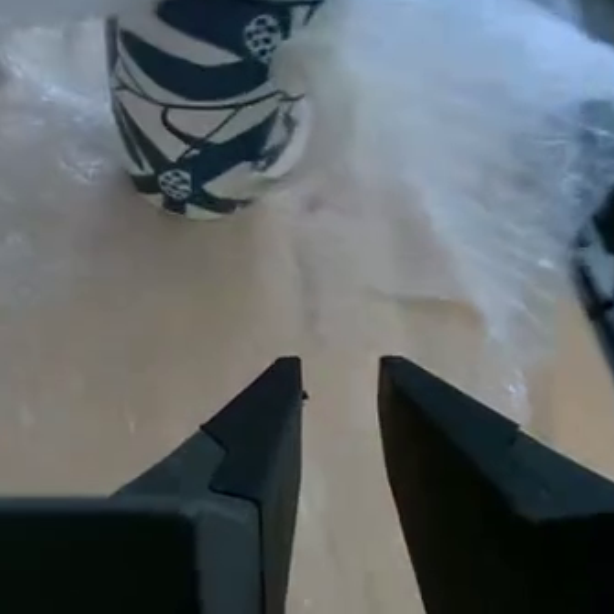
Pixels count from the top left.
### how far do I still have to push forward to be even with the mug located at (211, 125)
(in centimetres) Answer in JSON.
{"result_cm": 10.2}

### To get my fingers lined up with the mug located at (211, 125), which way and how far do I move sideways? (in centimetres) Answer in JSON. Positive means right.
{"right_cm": -3.3}

